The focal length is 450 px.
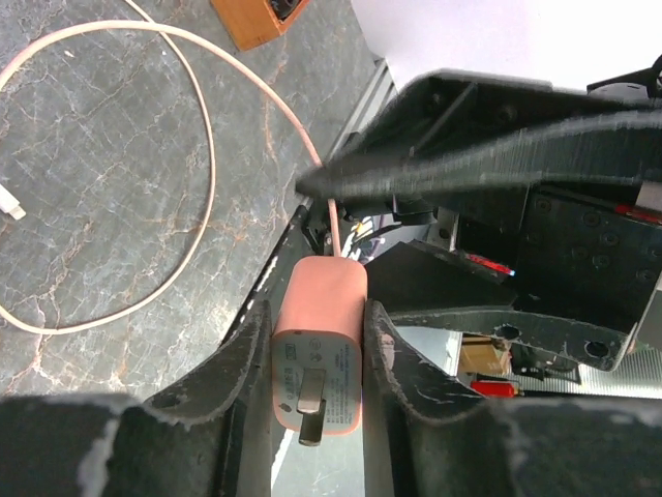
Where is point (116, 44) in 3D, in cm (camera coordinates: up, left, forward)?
(14.0, 14.8, 30.3)

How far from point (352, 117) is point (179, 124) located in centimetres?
31.9

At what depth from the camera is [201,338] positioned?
347 millimetres

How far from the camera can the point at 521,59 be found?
0.681m

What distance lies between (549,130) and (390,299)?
0.083 m

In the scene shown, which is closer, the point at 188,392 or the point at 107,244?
the point at 188,392

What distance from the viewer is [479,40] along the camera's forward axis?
67.7 cm

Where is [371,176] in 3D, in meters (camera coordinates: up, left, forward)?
(0.022, -0.012, 0.138)

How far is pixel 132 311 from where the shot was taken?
297mm

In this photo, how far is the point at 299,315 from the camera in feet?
0.429

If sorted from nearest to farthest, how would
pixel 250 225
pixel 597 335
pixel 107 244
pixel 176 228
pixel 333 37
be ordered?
pixel 597 335 < pixel 107 244 < pixel 176 228 < pixel 250 225 < pixel 333 37

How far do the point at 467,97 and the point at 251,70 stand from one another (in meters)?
0.325

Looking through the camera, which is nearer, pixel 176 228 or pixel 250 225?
pixel 176 228

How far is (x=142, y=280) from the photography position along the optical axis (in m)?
0.306

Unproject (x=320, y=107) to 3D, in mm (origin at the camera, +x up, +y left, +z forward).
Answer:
(171, 13, 542)

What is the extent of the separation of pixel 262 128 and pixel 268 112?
2.2 centimetres

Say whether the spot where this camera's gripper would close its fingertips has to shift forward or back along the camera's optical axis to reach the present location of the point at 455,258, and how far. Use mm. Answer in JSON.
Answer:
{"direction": "forward", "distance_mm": 52}

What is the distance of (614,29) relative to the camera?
24.18 inches

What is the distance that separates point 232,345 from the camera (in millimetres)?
100

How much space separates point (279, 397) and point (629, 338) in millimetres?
130

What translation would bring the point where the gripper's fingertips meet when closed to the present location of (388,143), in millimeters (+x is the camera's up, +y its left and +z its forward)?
(56, -24, 9)

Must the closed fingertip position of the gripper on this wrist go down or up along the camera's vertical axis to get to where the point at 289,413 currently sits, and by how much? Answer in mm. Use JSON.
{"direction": "down", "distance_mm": 30}

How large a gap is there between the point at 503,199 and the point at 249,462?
0.149 m

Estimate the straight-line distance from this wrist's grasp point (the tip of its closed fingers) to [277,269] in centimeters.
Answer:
29.2

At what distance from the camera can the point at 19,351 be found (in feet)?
0.774

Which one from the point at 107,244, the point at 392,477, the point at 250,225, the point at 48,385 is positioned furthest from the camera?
the point at 250,225
